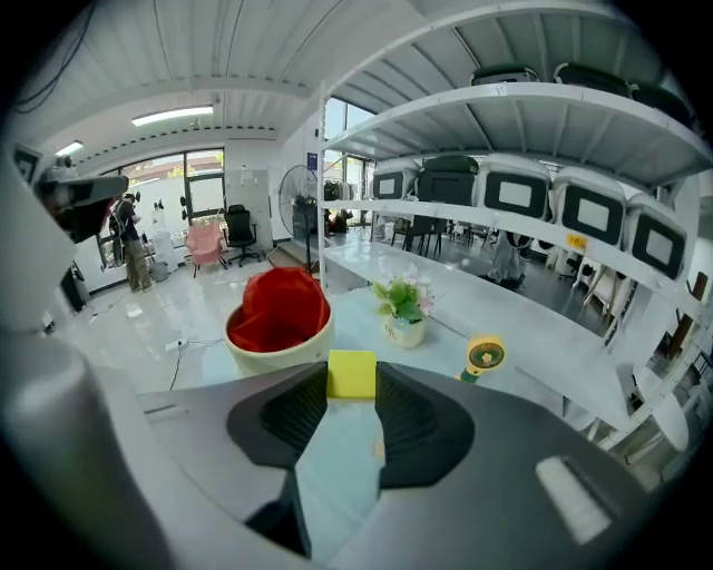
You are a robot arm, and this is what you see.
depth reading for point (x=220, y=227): 2.6 meters
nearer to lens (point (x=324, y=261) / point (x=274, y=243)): point (x=324, y=261)
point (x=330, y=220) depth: 4.4 meters
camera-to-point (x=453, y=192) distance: 0.6 meters
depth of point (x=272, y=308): 0.3 meters
